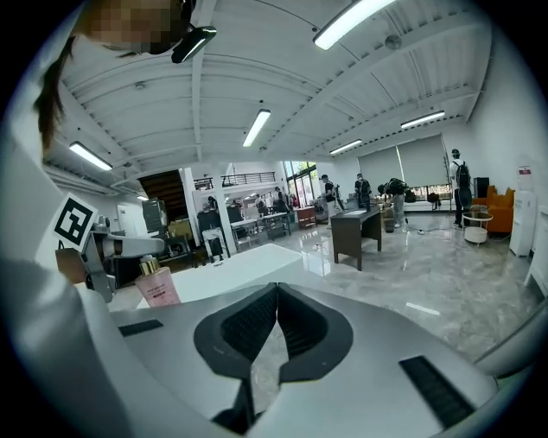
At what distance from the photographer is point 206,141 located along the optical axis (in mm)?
2666

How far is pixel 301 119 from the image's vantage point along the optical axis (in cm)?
223.1

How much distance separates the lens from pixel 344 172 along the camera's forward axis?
5.231 metres

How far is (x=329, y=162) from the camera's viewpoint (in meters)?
5.572

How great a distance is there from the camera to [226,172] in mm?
5505

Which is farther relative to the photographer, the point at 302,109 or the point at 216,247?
the point at 216,247

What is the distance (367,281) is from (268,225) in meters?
3.314

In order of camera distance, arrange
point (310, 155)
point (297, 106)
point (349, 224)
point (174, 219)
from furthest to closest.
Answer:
1. point (310, 155)
2. point (174, 219)
3. point (297, 106)
4. point (349, 224)

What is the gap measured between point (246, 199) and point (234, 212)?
7.508ft

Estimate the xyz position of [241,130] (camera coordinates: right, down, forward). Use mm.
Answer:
(-753, -2016, 2624)

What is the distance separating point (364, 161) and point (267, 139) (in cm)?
410.7

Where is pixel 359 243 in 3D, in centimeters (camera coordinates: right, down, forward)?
(109.2, 31.1, 147.5)

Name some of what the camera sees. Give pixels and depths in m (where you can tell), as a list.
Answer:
- white table [244,265]: 1.257 m
- bottle [156,287]

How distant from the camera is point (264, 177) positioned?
601.2 cm

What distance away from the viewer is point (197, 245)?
3444 millimetres

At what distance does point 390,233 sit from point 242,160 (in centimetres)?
448.1

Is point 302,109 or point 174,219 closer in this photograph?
point 302,109

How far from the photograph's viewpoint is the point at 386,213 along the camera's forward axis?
3.147 metres
